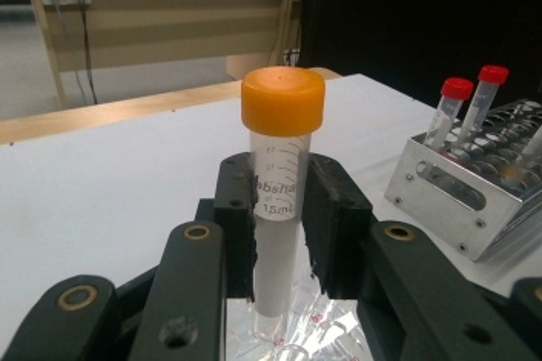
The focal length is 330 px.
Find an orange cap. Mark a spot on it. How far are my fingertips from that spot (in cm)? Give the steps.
Where the fingertips would meet: at (272, 182), depth ≈ 11.2 cm
Orange cap: at (283, 100), depth ≈ 7.0 cm
Ahead = object depth − fingertip depth = 7.0 − 11.2 = -4.2 cm
Right of the fingertips ≈ -0.1 cm
Down from the fingertips ≈ -1.8 cm
Total distance = √(ahead² + right² + down²) = √((-4.2)² + (-0.1)² + (-1.8)²) = 4.6 cm
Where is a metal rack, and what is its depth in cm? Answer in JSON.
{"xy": [455, 200], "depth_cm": 29.3}
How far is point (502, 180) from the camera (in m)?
0.269
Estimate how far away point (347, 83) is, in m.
0.621
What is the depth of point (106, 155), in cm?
37.8
